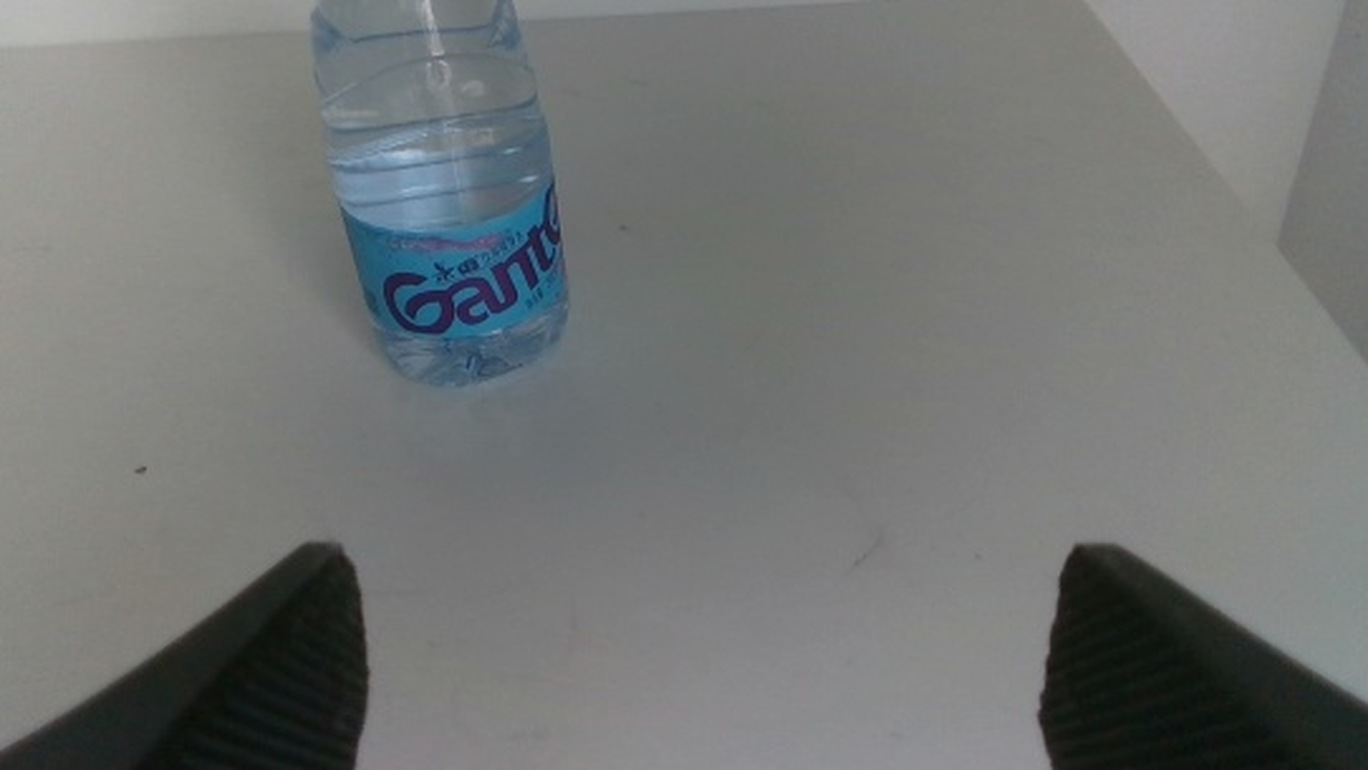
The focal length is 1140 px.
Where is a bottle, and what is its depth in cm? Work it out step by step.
Location: (427, 84)
Endpoints: (325, 138), (535, 93)
Apparent size = √((535 − 325)² + (138 − 93)²) = 215 px
Real size ≈ 6.1 cm
Depth = focal length × real size ÷ apparent size = 1140 × 6.1 ÷ 215 = 32.3 cm
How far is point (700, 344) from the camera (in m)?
0.378
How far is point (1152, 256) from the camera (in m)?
0.405
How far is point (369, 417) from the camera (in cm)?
35.7
